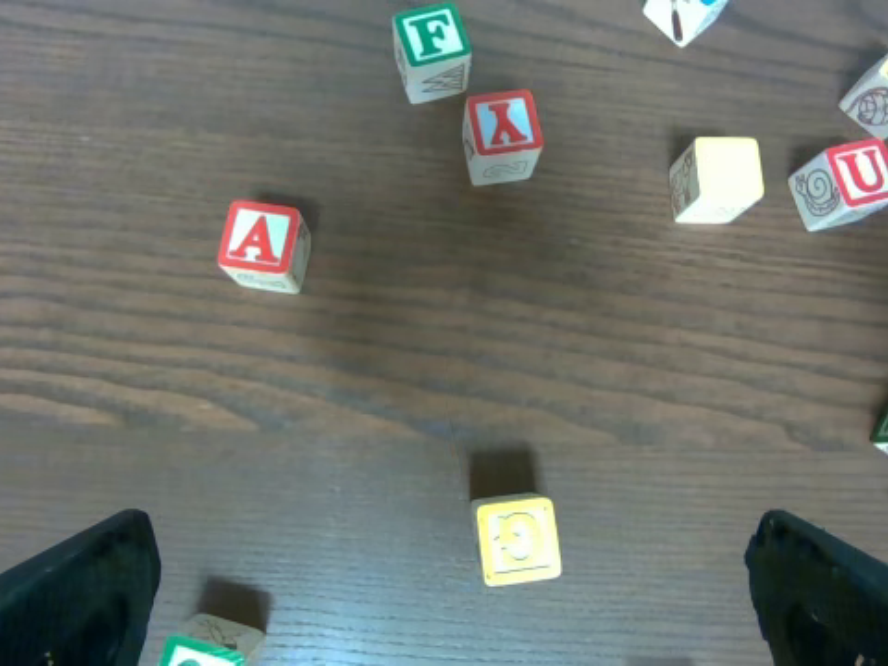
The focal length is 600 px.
Does the yellow-faced cube near (511, 518) lie to the right of the claw here?
[a] Yes
[b] No
[a]
Picture the gripper moving 2 in forward the way it points: would its fingertips end up past the yellow-faced cube near (511, 518)?
[a] Yes
[b] No
[b]
